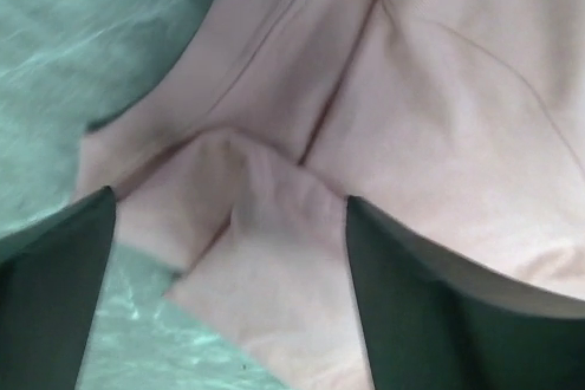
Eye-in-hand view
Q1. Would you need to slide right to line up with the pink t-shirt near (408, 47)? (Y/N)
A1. Y.

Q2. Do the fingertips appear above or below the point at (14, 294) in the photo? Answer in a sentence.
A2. In the photo, the fingertips are above the point at (14, 294).

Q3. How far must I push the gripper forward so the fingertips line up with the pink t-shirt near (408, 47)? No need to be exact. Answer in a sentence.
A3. Along the tool axis, the pink t-shirt near (408, 47) sits beyond the tool tip by 2 inches.

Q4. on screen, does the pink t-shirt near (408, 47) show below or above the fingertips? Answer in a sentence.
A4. In the image, the pink t-shirt near (408, 47) is above the fingertips.

